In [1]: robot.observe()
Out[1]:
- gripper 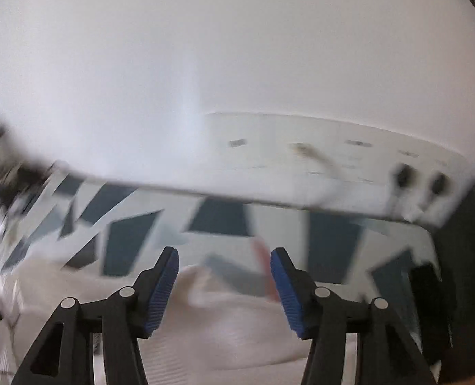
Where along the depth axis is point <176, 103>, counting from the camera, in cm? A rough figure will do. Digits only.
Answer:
23
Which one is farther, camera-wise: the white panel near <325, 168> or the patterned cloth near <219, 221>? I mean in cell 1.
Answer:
patterned cloth
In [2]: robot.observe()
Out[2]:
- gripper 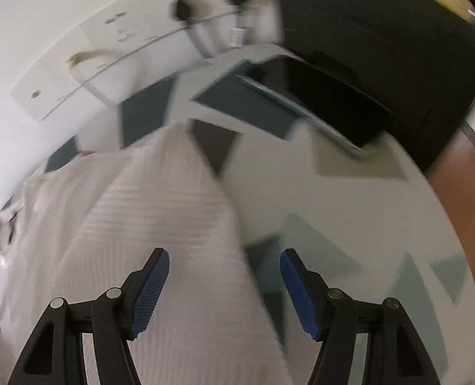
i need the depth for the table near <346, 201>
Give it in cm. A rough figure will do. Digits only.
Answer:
15
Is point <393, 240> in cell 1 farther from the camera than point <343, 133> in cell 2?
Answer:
Yes.
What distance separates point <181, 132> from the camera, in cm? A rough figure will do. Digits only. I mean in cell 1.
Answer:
26
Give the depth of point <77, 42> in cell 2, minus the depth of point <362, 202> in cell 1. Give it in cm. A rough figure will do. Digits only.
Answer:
-12
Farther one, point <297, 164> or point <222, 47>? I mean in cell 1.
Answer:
point <297, 164>
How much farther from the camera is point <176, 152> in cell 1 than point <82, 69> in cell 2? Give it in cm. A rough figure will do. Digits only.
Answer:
11
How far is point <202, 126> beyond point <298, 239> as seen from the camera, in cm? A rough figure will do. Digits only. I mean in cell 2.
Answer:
6
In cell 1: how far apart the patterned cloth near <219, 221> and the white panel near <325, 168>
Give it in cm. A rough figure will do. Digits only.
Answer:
17
